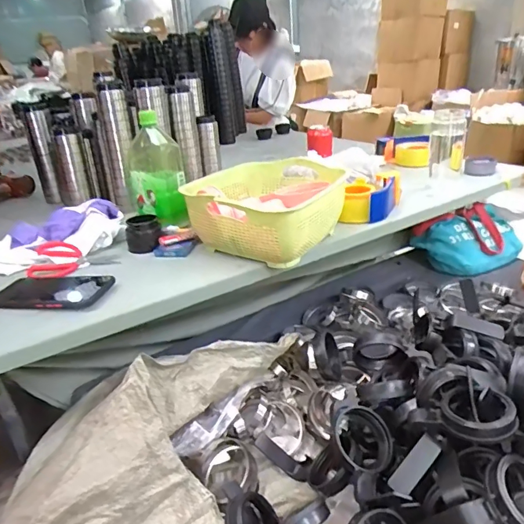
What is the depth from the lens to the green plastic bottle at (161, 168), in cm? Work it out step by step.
Edge pixels: (152, 110), (159, 221)
Actual span across the line of sight ≈ 20.8 cm
Span in the image = √((159 − 152)² + (221 − 110)²) = 111 px
Focal length ≈ 440 px
Distance from the camera = focal length × actual span ÷ span in the image = 440 × 20.8 ÷ 111 = 82.5 cm
